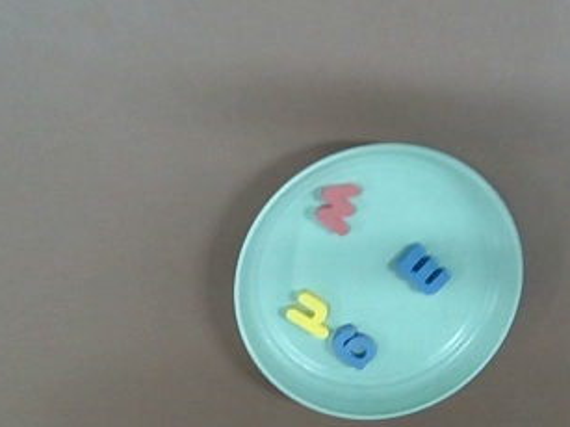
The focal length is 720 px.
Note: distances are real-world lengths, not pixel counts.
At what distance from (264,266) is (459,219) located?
0.455 feet

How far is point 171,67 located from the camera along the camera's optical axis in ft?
1.50

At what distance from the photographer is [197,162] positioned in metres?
0.47

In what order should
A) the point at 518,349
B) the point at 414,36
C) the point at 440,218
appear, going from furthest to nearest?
1. the point at 518,349
2. the point at 440,218
3. the point at 414,36

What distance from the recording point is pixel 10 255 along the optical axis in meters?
0.48

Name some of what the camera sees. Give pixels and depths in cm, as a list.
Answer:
- green plate (474, 349): 50.8 cm

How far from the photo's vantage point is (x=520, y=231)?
1.659 ft

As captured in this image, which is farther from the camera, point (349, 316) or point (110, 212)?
point (349, 316)

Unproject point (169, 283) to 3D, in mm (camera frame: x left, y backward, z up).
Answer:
(75, -493, -47)

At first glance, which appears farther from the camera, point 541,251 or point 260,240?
point 541,251

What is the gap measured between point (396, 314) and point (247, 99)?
182 mm

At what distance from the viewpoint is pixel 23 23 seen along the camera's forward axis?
0.44 m

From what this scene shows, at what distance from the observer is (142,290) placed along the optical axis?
49.2 cm

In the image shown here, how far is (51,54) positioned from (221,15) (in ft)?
0.34

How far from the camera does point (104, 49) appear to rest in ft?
1.48

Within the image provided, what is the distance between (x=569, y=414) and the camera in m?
0.55

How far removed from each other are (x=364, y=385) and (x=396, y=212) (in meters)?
0.13

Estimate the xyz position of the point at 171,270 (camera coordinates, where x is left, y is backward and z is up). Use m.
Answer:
(0.073, -0.491, -0.038)
